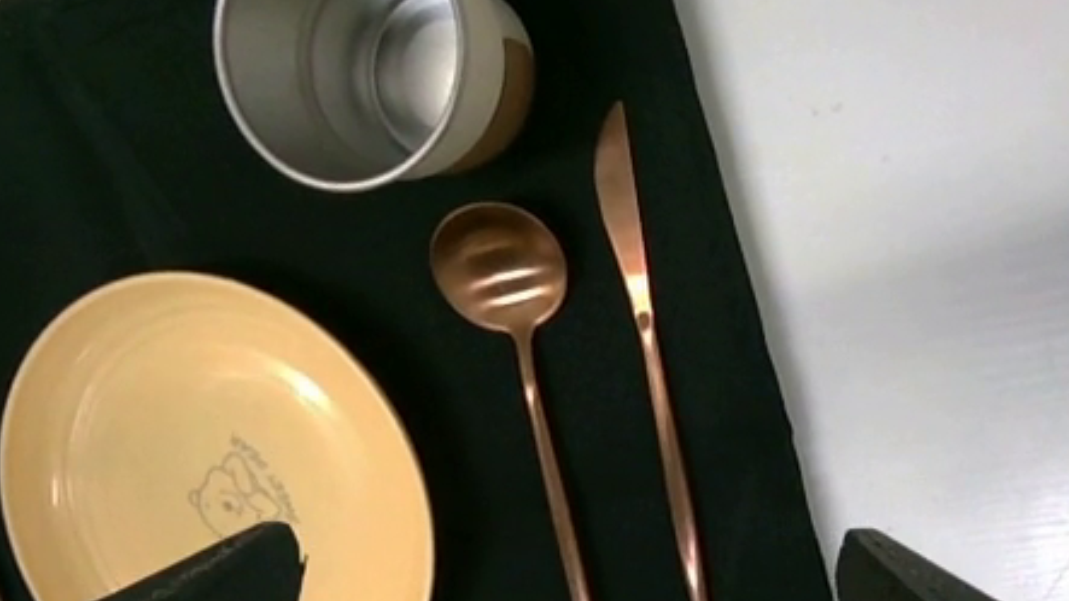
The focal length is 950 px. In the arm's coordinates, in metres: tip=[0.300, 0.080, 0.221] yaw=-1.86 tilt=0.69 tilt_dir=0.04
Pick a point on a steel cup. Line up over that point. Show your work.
Steel cup: pixel (358, 47)
Going straight down, the gripper lands at: (735, 360)
Gap right in the image ≈ -0.130 m
Gap up in the image ≈ 0.108 m
Image right, in the arm's axes = (cos(yaw), sin(yaw)) = (cos(-1.86), sin(-1.86)) = (-0.285, -0.958)
Image up, in the arm's axes = (-sin(yaw), cos(yaw)) = (0.958, -0.285)
Move = gap right × image right + gap up × image up = -0.130 × (-0.285, -0.958) + 0.108 × (0.958, -0.285) = (0.141, 0.094) m
Target = tip + move = (0.300, 0.080) + (0.141, 0.094) = (0.441, 0.174) m
Distance to move = √(0.141² + 0.094²) = 0.169 m
Lined up before the move (within 0.02 m)? 0.169 ≥ 0.02, so no
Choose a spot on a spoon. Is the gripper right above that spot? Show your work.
Spoon: pixel (500, 269)
Going straight down, the gripper lands at: (735, 360)
Gap right in the image ≈ -0.082 m
Gap up in the image ≈ 0.032 m
Image right, in the arm's axes = (cos(yaw), sin(yaw)) = (cos(-1.86), sin(-1.86)) = (-0.285, -0.958)
Image up, in the arm's axes = (-sin(yaw), cos(yaw)) = (0.958, -0.285)
Move = gap right × image right + gap up × image up = -0.082 × (-0.285, -0.958) + 0.032 × (0.958, -0.285) = (0.054, 0.069) m
Target = tip + move = (0.300, 0.080) + (0.054, 0.069) = (0.354, 0.149) m
Distance to move = √(0.054² + 0.069²) = 0.088 m
Lined up (within 0.02 m)? 0.088 ≥ 0.02, so no
